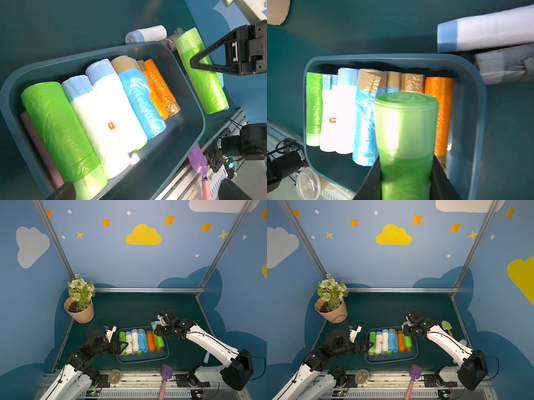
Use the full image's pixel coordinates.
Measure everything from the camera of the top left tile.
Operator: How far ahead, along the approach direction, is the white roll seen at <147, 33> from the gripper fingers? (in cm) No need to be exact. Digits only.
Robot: 36
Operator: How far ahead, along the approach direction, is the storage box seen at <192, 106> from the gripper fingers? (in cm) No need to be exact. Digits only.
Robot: 28
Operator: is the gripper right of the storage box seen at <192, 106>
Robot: nope
